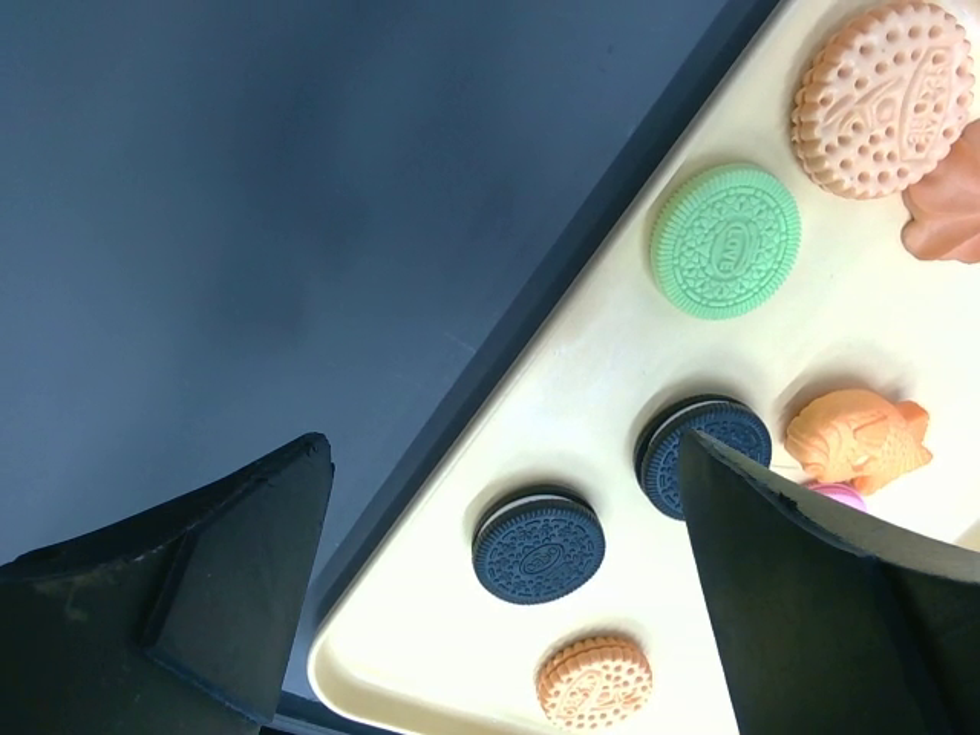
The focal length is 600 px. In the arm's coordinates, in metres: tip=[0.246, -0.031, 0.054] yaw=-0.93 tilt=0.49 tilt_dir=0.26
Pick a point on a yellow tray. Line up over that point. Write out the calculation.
Yellow tray: pixel (417, 651)
Where the gripper would land: (477, 376)
Offset right in the picture ≈ -0.027 m
Offset up in the picture ≈ -0.115 m
Picture right, in the arm's axes = (cos(yaw), sin(yaw)) = (cos(-0.93), sin(-0.93)) = (0.598, -0.802)
Picture up, in the arm's axes = (-sin(yaw), cos(yaw)) = (0.802, 0.598)
Move = offset right · picture right + offset up · picture up = -0.027 · (0.598, -0.802) + (-0.115) · (0.802, 0.598) = (-0.108, -0.047) m
Goal = tip + move = (0.246, -0.031) + (-0.108, -0.047) = (0.138, -0.078) m
Length of the move = √((-0.108)² + (-0.047)²) = 0.118 m
Already lined up (within 0.02 m)? 0.118 ≥ 0.02, so no
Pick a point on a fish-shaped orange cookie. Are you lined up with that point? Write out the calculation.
Fish-shaped orange cookie: pixel (855, 437)
Where the gripper would land: (477, 376)
Offset right in the picture ≈ 0.122 m
Offset up in the picture ≈ -0.024 m
Picture right, in the arm's axes = (cos(yaw), sin(yaw)) = (cos(-0.93), sin(-0.93)) = (0.598, -0.802)
Picture up, in the arm's axes = (-sin(yaw), cos(yaw)) = (0.802, 0.598)
Move = offset right · picture right + offset up · picture up = 0.122 · (0.598, -0.802) + (-0.024) · (0.802, 0.598) = (0.054, -0.112) m
Goal = tip + move = (0.246, -0.031) + (0.054, -0.112) = (0.300, -0.143) m
Length of the move = √(0.054² + (-0.112)²) = 0.124 m
Lined up (within 0.02 m)? 0.124 ≥ 0.02, so no
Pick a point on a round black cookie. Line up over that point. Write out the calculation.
Round black cookie: pixel (539, 544)
Where the gripper would land: (477, 376)
Offset right in the picture ≈ 0.017 m
Offset up in the picture ≈ -0.058 m
Picture right, in the arm's axes = (cos(yaw), sin(yaw)) = (cos(-0.93), sin(-0.93)) = (0.598, -0.802)
Picture up, in the arm's axes = (-sin(yaw), cos(yaw)) = (0.802, 0.598)
Move = offset right · picture right + offset up · picture up = 0.017 · (0.598, -0.802) + (-0.058) · (0.802, 0.598) = (-0.036, -0.048) m
Goal = tip + move = (0.246, -0.031) + (-0.036, -0.048) = (0.210, -0.079) m
Length of the move = √((-0.036)² + (-0.048)²) = 0.060 m
Already lined up (within 0.02 m)? 0.060 ≥ 0.02, so no
